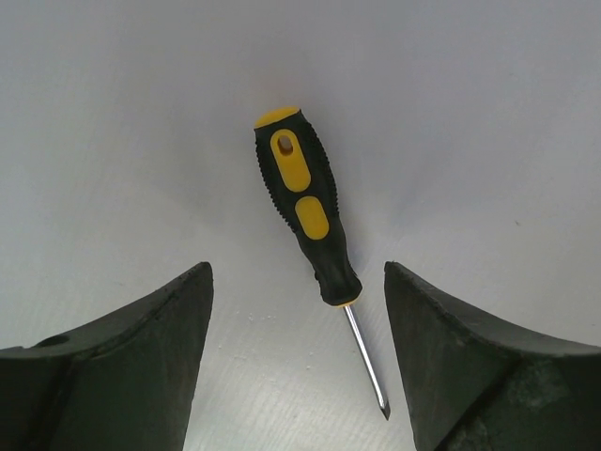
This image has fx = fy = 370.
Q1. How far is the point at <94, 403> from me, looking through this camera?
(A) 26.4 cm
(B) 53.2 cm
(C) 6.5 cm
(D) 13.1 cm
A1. C

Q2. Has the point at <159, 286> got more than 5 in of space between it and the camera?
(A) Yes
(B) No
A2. A

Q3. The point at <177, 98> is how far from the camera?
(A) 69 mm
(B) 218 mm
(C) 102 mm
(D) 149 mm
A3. D

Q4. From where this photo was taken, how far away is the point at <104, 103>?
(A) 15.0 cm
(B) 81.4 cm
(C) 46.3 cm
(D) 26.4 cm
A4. A

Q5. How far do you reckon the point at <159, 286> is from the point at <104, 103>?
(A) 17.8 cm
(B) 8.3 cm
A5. B

